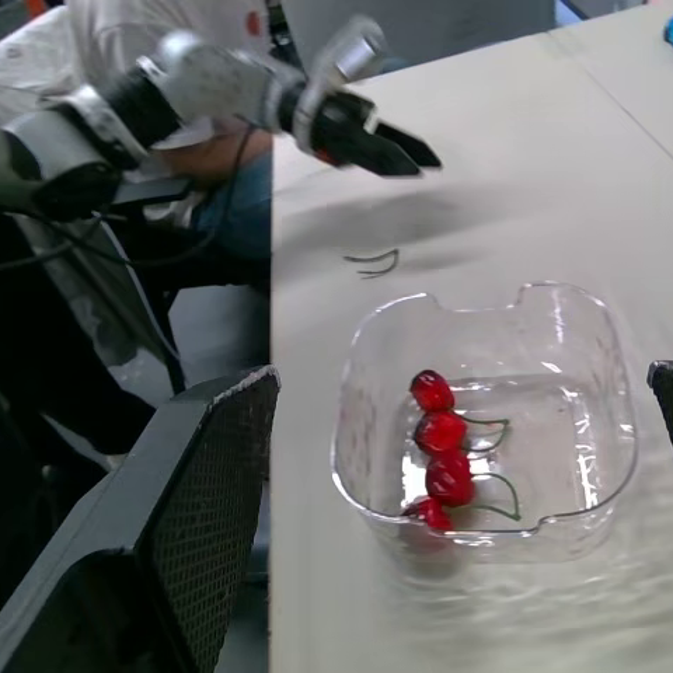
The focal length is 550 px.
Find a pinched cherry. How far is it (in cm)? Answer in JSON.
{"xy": [439, 433], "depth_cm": 33.6}
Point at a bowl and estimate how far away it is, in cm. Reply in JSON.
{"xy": [536, 363], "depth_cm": 37.3}
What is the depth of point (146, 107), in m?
0.429
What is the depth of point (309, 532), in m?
0.330
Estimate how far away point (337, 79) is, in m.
0.449
